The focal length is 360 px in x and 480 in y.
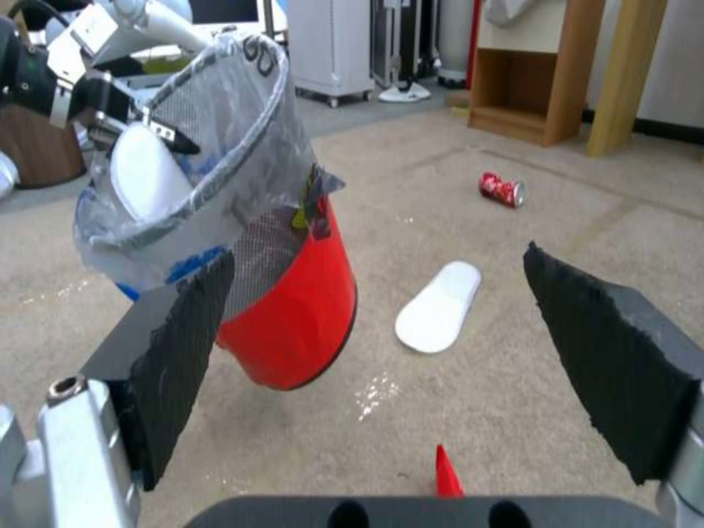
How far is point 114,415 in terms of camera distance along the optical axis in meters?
0.072

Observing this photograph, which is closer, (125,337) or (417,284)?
(125,337)

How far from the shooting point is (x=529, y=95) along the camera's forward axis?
1.727 meters

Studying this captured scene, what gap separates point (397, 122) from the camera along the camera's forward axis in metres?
1.865

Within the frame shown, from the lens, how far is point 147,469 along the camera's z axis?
0.077 metres

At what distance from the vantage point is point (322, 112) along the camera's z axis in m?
2.089

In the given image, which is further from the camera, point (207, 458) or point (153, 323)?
point (207, 458)

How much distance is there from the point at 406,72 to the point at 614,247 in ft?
6.370

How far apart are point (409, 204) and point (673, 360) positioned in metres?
1.033

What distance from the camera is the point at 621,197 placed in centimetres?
109.0

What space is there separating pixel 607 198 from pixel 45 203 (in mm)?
1803

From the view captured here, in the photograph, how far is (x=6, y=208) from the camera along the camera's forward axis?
1.143 meters

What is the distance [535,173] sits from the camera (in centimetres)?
126.7

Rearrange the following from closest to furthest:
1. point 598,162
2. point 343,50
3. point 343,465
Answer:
point 343,465
point 598,162
point 343,50

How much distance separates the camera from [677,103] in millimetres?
1515

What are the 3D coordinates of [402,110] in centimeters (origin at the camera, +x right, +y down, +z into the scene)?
(28.5, -67.1, 207.3)

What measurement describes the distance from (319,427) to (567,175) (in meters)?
1.162

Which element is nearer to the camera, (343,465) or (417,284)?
(343,465)

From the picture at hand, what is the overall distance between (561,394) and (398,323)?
10.84 inches

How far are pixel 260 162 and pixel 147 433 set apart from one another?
0.242 m

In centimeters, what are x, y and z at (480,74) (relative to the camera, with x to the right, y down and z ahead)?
(60.3, -67.8, 169.4)

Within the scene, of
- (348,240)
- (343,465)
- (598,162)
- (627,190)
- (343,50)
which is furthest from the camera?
(343,50)

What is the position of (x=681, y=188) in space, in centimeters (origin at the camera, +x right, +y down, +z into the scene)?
(104.6, -18.2, 113.6)
